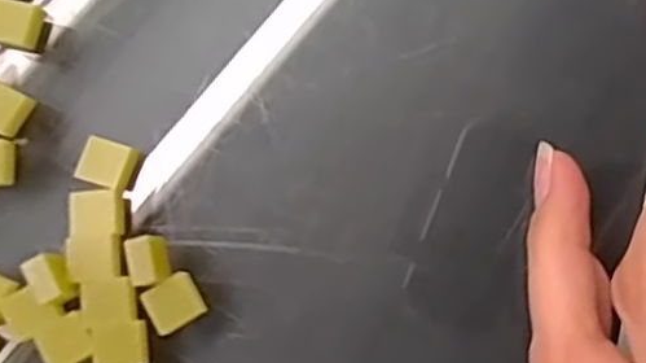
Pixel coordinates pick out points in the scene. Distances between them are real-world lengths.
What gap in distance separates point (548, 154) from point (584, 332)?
0.039 meters

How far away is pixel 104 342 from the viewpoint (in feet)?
0.627

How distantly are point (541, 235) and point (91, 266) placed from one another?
10.1 cm

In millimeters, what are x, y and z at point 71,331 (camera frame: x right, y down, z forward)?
(-54, 33, 194)

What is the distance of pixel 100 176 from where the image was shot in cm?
19.6

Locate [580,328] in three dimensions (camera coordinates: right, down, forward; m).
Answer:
(0.051, 0.029, 0.155)

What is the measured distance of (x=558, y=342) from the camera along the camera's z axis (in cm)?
15.5

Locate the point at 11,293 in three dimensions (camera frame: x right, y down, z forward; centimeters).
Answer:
(-6.7, 2.4, 19.5)

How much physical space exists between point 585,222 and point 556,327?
0.076ft

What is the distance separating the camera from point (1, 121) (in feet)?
0.664

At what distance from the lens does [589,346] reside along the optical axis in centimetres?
15.3

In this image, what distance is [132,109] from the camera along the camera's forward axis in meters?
0.918

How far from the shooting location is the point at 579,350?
0.153m

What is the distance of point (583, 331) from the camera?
0.506ft

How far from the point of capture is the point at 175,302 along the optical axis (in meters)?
0.190
